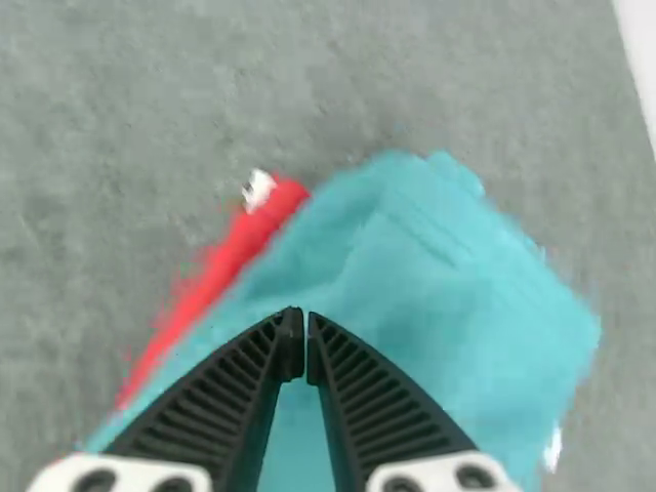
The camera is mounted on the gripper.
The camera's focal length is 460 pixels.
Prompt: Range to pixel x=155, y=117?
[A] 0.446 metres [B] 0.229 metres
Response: B

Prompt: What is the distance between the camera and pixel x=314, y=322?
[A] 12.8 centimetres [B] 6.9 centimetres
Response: A

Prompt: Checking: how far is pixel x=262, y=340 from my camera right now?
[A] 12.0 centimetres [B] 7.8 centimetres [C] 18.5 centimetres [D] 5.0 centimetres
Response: A

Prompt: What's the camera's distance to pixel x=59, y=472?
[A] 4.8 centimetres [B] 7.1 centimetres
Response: B

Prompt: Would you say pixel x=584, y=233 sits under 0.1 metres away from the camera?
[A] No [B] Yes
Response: A

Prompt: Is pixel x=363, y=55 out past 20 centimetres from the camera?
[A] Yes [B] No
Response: A

